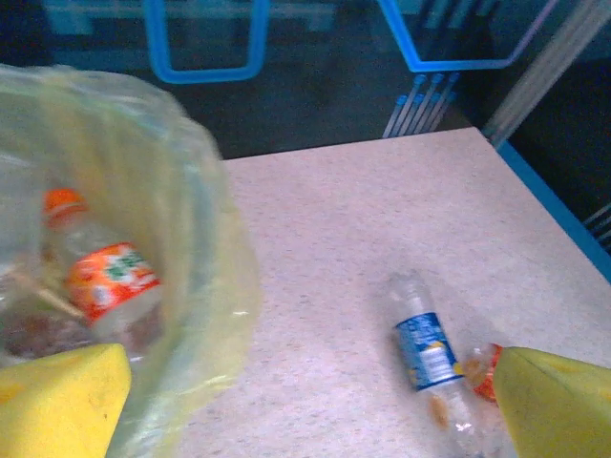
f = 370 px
**Measure the blue-labelled bottle near 425,349 to the orange-labelled bottle near 110,281, straight line.**
about 32.9 cm

**What's farther from the viewpoint: the orange-labelled bottle near 110,281 or the bin near 191,239?**
the orange-labelled bottle

**For this image, determine the depth of the blue-labelled bottle near 425,349.**
about 41.5 cm

**Looking at this photo, is point 475,319 farther from the camera than point 264,25? Reply YES or NO.**
YES

**What margin of depth does point 469,62 have over point 222,356?**
about 46.8 cm

**Estimate how far from the lens point 593,348 is.**
about 52.5 cm

**How far back from the lens is point 571,292?**
about 57.6 cm

